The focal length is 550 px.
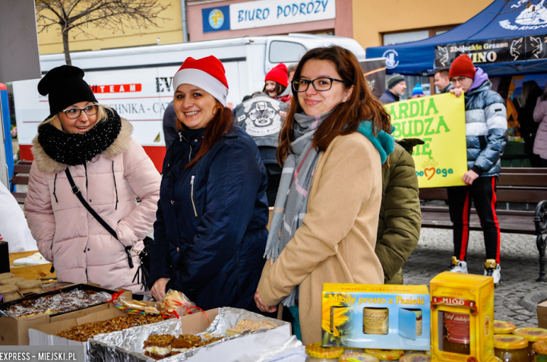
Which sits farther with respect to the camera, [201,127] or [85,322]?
[201,127]

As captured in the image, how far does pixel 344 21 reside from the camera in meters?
15.7

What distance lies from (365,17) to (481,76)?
1035 cm

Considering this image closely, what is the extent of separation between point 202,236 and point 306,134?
0.61m

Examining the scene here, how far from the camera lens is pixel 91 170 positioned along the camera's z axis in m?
2.99

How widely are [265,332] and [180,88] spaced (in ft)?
4.33

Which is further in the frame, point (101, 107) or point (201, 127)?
point (101, 107)

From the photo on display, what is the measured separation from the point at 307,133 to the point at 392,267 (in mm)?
917

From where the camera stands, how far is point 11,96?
17.6m

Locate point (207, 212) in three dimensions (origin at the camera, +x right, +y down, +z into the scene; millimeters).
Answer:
(-284, 133, 2361)

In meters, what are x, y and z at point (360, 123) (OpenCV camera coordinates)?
(0.34, -0.23, 2.17)

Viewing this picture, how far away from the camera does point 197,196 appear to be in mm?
2448

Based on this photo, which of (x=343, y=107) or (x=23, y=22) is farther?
(x=23, y=22)

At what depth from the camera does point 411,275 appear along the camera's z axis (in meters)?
6.13

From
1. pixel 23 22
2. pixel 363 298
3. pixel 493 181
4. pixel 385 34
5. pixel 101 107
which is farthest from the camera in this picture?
pixel 385 34

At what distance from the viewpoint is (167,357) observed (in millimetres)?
1723

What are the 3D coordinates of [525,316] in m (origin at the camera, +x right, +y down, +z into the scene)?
(2.13, 1.15, 4.73)

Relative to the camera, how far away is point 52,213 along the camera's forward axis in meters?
3.13

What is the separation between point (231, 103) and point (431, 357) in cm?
377

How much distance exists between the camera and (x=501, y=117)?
5323 millimetres

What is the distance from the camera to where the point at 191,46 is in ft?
38.5

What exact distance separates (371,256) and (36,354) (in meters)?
1.28

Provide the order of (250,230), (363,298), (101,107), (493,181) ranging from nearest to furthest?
1. (363,298)
2. (250,230)
3. (101,107)
4. (493,181)
